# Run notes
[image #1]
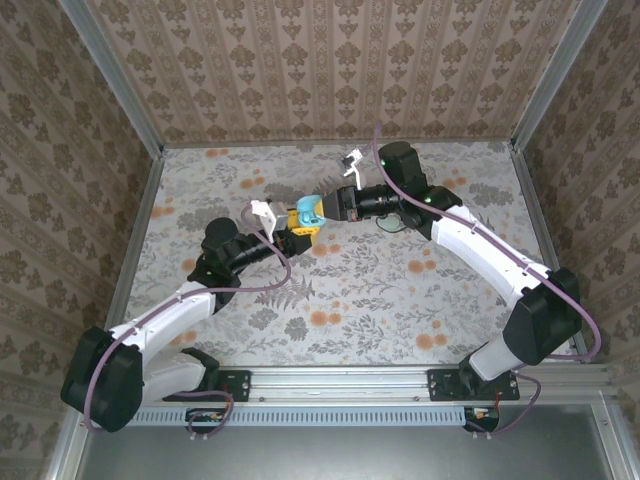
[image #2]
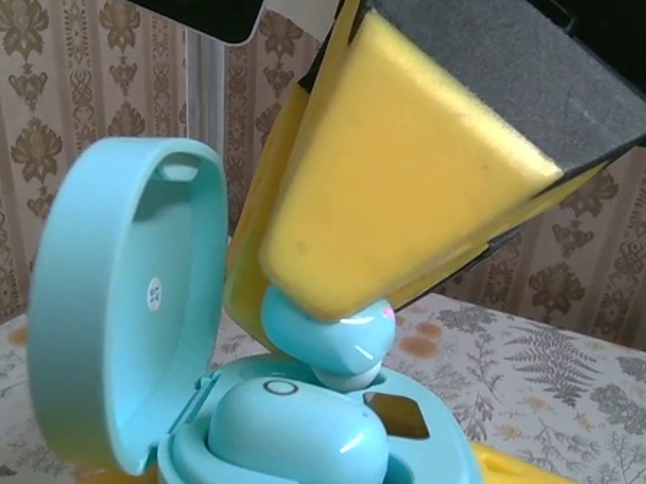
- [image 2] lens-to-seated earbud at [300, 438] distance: 57 mm
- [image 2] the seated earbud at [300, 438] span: 19 mm
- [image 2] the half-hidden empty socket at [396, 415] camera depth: 79 mm
